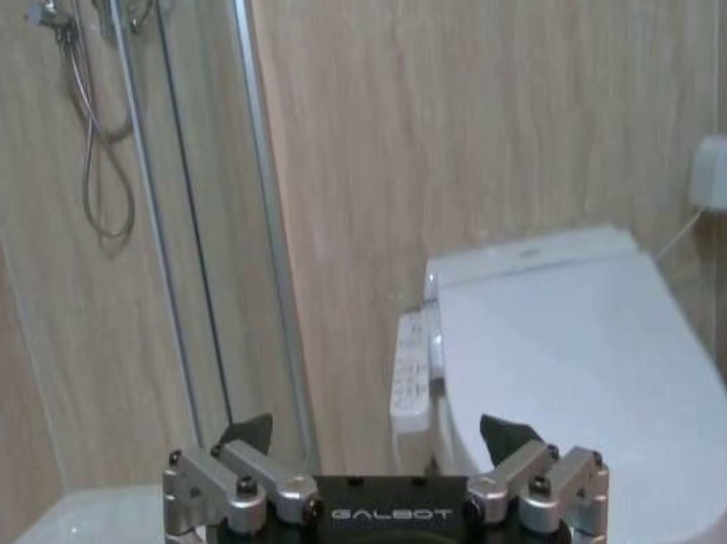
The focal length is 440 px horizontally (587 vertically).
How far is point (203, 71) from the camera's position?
1.13 meters

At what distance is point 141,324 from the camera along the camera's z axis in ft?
4.27

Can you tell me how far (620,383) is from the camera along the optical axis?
629 millimetres

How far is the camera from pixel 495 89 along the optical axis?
3.618ft

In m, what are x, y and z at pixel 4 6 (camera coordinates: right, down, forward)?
(-0.992, -0.551, 1.201)

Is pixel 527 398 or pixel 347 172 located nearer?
pixel 527 398

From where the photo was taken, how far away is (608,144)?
1092 millimetres

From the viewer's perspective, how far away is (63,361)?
53.11 inches

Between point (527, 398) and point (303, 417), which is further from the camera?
point (303, 417)

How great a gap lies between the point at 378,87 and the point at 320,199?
26.4 cm

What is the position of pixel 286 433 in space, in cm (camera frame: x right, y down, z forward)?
(-22.2, 35.2, 126.6)

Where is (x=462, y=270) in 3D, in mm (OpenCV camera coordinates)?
(209, -2, 922)

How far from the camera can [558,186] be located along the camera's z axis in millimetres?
1119

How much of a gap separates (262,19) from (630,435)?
1.06 m

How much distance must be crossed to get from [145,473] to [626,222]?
150.3 centimetres

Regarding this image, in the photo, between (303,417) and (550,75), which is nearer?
(550,75)

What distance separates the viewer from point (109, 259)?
4.208 feet

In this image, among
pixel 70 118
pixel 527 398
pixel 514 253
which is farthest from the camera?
pixel 70 118

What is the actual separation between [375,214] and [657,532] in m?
0.83

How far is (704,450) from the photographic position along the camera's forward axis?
529mm

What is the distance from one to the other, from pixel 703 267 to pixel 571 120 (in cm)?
43.2

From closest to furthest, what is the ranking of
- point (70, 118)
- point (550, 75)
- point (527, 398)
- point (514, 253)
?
point (527, 398) < point (514, 253) < point (550, 75) < point (70, 118)

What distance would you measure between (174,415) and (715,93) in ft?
5.19
